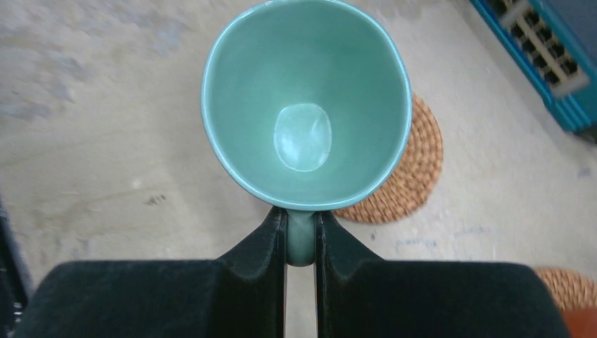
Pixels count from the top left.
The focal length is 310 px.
From where this photo was taken, how far away is pixel 552,245 in meters? A rough figure will do. -> 0.21
Pixel 350,112 — depth in meters? A rough figure will do. -> 0.16
closest to cam between pixel 315,239 and pixel 463,47? -> pixel 315,239
How far away from the viewer does pixel 432,212 sit in meters? A rough figure will do. -> 0.21
